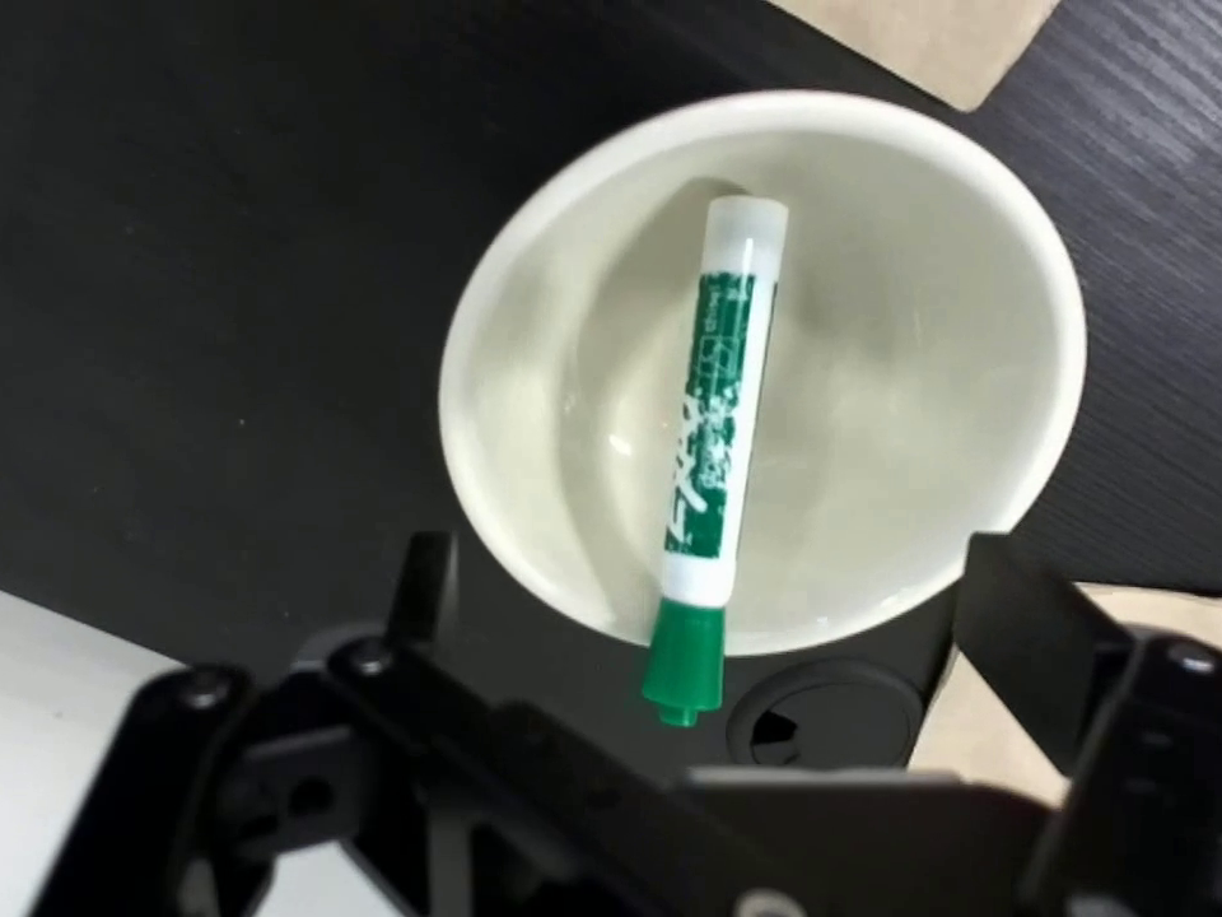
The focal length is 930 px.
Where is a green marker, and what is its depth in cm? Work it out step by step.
Location: (745, 233)
Edges: (677, 725), (750, 198)
Apparent size = √((750 − 677)² + (725 − 198)²) = 532 px
Real size ≈ 12.3 cm
Distance from the camera = focal length × real size ÷ apparent size = 930 × 12.3 ÷ 532 = 21.5 cm
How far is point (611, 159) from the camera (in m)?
0.168
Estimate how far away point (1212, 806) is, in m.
0.084
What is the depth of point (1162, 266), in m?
0.239
